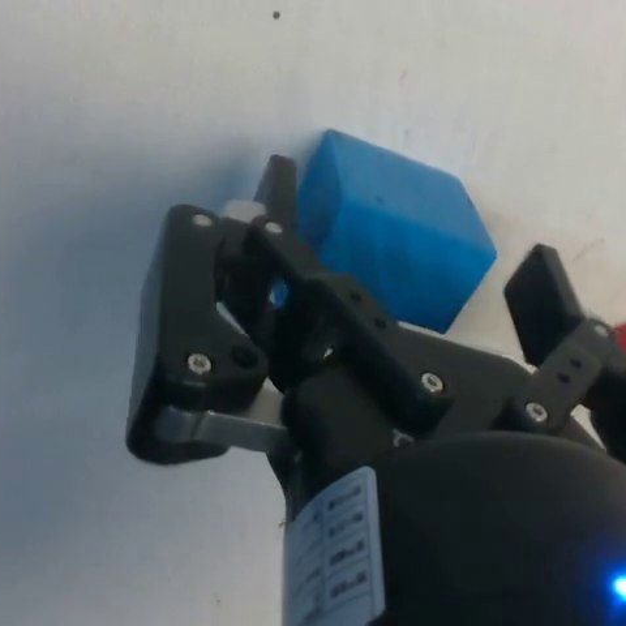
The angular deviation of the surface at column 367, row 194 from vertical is 1°.
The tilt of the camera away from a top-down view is 35°.
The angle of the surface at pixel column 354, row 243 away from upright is 85°.
